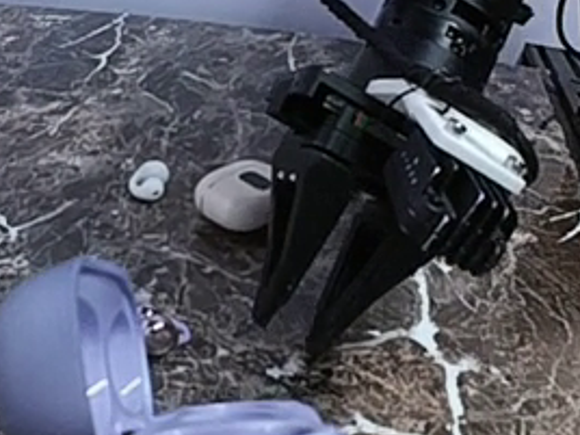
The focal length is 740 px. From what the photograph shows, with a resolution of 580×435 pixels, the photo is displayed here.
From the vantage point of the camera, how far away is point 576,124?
555 millimetres

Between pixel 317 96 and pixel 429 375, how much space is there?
0.428 ft

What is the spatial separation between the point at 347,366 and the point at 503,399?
69 millimetres

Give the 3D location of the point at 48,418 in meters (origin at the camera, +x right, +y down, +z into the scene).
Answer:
(-0.026, 0.022, 0.076)

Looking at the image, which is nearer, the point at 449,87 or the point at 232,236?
the point at 449,87

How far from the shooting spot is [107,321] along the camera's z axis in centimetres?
8.5

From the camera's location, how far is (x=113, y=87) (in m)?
0.551

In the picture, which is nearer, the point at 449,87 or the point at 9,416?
the point at 9,416

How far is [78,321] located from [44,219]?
0.331 meters

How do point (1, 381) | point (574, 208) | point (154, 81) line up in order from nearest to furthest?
1. point (1, 381)
2. point (574, 208)
3. point (154, 81)

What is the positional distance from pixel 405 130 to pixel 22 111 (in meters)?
0.328

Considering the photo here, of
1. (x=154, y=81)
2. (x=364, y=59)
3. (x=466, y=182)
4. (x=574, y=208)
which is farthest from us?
(x=154, y=81)

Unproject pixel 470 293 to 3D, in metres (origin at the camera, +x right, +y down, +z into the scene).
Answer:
(0.092, 0.039, 0.370)

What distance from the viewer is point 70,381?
75 millimetres

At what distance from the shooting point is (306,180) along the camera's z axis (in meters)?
0.282

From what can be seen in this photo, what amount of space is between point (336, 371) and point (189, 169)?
186 millimetres

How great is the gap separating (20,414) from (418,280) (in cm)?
31.4

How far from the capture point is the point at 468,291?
37.2 cm

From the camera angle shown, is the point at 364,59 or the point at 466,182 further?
the point at 364,59

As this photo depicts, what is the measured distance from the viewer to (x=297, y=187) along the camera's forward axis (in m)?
0.285

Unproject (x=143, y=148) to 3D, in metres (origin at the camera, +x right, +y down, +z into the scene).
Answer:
(-0.094, -0.045, 0.471)

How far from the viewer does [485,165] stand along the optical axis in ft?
0.732

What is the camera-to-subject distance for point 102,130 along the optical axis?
1.602ft
